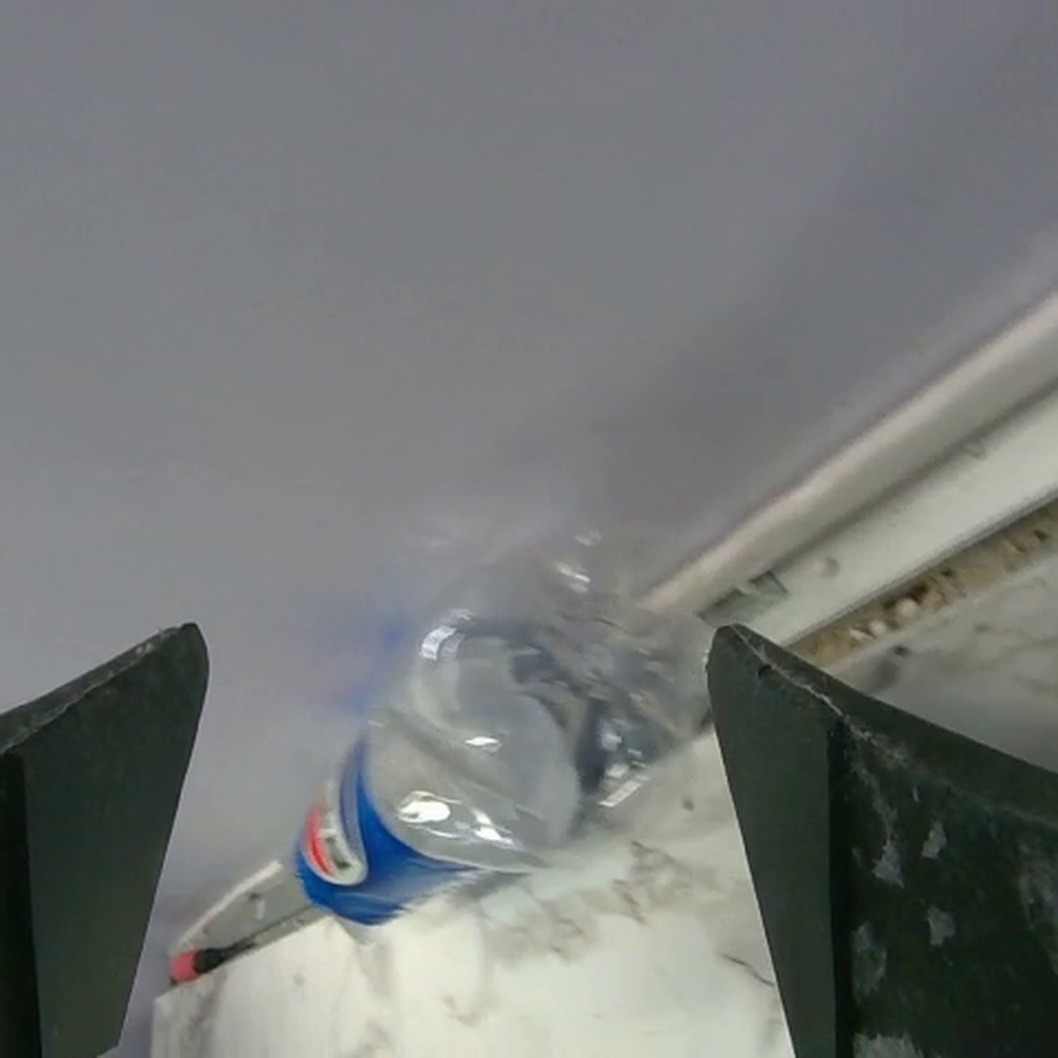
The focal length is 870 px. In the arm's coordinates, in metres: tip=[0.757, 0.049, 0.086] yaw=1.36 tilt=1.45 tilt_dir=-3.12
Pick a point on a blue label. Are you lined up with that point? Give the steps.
Blue label: at (360, 871)
Where the gripper would land if lowered straight down: (739, 688)
Offset right in the picture ≈ -0.091 m
Offset up in the picture ≈ -0.030 m
Picture right, in the arm's axes = (cos(yaw), sin(yaw)) = (cos(1.36), sin(1.36)) = (0.209, 0.978)
Picture up, in the arm's axes = (-sin(yaw), cos(yaw)) = (-0.978, 0.209)
Move = offset right × picture right + offset up × picture up = -0.091 × (0.209, 0.978) + (-0.030) × (-0.978, 0.209) = (0.010, -0.095) m
Goal = tip + move = (0.757, 0.049) + (0.010, -0.095) = (0.767, -0.046) m
Length of the move = √(0.010² + (-0.095)²) = 0.096 m
Lined up (within 0.02 m)? 0.096 ≥ 0.02, so no
